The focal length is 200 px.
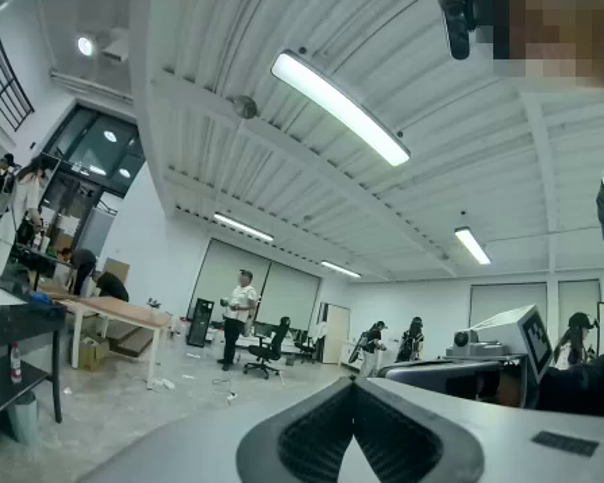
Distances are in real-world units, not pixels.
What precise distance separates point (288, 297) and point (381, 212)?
2936 millimetres

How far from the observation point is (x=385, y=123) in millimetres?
1559

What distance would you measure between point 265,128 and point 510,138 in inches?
84.37

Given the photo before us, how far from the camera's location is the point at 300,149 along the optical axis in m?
2.054

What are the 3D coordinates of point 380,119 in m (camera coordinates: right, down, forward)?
(0.601, -1.050, 1.546)

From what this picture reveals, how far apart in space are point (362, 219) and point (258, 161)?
160.3cm

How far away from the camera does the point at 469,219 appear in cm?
209.6

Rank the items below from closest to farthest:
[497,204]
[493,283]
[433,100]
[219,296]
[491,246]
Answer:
[433,100] → [497,204] → [491,246] → [493,283] → [219,296]

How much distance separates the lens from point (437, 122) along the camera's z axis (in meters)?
1.344

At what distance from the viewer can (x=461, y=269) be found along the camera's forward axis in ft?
10.326

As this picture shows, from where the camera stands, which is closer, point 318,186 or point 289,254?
point 318,186

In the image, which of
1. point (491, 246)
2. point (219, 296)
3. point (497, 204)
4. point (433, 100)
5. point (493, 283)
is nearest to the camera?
point (433, 100)

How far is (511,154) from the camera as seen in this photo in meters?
1.169

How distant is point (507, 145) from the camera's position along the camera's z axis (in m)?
1.142

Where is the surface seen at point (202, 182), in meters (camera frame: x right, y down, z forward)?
(-1.623, -0.970, 3.301)

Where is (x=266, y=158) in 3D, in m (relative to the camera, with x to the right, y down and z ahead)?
(-0.426, -0.974, 2.424)

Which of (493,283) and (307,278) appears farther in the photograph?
(307,278)

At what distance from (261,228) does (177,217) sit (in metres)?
1.941

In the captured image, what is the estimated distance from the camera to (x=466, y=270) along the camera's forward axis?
3.094m

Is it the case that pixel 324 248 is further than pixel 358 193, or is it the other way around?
pixel 324 248

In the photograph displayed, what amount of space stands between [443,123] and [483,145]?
41.0 cm

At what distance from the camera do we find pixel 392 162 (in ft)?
5.000

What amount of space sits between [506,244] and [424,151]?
2097 millimetres
